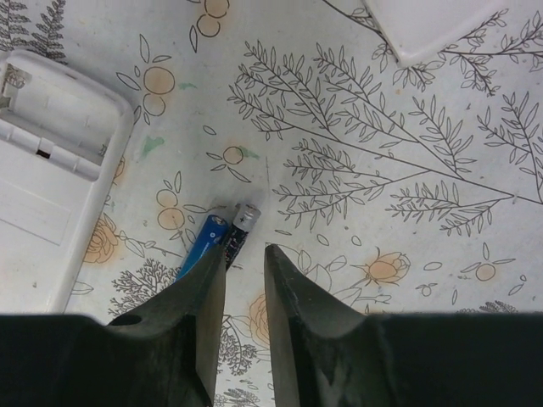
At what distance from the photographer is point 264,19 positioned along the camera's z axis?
0.141 m

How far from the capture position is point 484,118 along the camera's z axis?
0.157 metres

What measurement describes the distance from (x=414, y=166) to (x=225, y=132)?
83 millimetres

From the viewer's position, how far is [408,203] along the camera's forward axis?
0.168 meters

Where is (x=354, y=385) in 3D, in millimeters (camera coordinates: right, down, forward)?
(10, 21, 43)

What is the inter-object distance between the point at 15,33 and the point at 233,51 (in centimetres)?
8.8

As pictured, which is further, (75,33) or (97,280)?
(97,280)

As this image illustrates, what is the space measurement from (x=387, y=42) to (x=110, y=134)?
0.383 feet

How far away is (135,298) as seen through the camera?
182mm

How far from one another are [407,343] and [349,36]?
136 mm

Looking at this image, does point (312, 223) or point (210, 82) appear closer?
point (210, 82)

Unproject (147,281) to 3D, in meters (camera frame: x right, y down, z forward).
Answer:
(-0.062, 0.039, 0.179)

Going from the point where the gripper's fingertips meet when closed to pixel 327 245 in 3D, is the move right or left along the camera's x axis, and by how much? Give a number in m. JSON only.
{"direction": "right", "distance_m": 0.037}

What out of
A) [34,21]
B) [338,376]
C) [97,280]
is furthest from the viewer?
[97,280]

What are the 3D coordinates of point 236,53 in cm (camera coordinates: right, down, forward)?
(-1.4, -5.9, 14.5)

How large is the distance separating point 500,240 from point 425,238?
0.034m

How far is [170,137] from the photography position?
0.510ft

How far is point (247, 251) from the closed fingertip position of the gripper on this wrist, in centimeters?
2.6

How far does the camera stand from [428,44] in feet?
0.460

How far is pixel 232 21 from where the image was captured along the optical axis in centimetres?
14.1

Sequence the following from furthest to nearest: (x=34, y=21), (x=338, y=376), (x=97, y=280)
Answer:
(x=97, y=280) → (x=34, y=21) → (x=338, y=376)

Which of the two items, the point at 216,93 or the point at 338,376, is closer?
the point at 338,376

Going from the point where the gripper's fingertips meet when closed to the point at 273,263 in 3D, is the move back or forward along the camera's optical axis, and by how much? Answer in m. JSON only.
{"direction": "back", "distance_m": 0.027}

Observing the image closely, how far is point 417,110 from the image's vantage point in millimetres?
155

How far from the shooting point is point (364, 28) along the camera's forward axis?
0.471 ft

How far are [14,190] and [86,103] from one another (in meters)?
0.047

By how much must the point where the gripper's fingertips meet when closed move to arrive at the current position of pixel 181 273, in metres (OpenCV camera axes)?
(-0.032, 0.013, 0.023)
